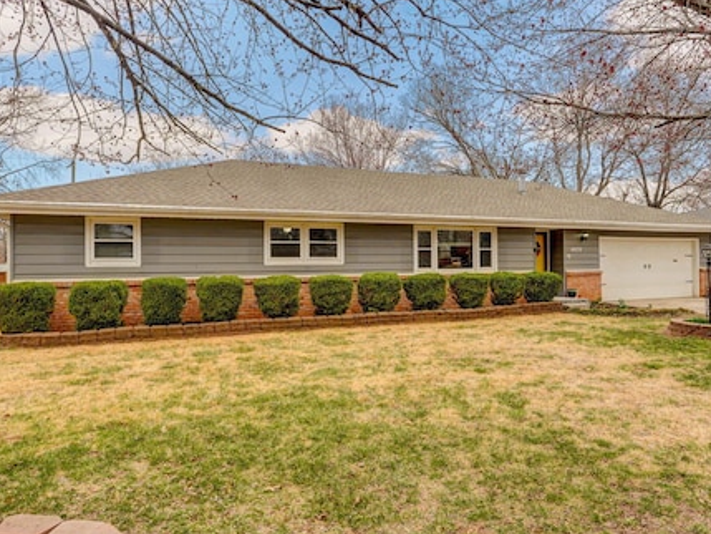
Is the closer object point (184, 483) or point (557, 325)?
point (184, 483)

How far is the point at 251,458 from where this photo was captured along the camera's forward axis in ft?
12.3

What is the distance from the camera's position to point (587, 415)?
175 inches

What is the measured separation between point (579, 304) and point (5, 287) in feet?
40.3

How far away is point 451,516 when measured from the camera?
112 inches

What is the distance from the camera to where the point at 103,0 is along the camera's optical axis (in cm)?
416

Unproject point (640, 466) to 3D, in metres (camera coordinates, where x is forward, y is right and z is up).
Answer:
(3.36, 1.97, -1.37)

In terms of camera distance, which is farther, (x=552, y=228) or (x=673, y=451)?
(x=552, y=228)

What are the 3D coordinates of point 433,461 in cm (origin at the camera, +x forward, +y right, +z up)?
(358, 56, -138)

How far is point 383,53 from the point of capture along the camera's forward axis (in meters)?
3.75

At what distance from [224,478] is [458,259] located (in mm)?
10428

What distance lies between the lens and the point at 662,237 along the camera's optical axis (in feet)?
50.0

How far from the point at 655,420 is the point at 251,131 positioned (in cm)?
425

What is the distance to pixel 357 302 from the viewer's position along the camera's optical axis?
1158 cm

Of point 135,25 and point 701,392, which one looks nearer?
point 135,25

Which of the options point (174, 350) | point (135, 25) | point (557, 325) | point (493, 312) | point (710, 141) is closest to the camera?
point (135, 25)

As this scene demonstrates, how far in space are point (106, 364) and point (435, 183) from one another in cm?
1076

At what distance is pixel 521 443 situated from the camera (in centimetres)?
383

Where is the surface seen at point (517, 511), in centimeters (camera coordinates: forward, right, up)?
(284, 93, -139)

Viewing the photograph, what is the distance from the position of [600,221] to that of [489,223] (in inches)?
142

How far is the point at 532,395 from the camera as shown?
5114mm

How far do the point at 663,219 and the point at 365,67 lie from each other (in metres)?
14.5

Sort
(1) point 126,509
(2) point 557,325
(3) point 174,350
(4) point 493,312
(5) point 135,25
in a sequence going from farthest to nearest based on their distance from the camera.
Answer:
(4) point 493,312 > (2) point 557,325 > (3) point 174,350 > (5) point 135,25 > (1) point 126,509
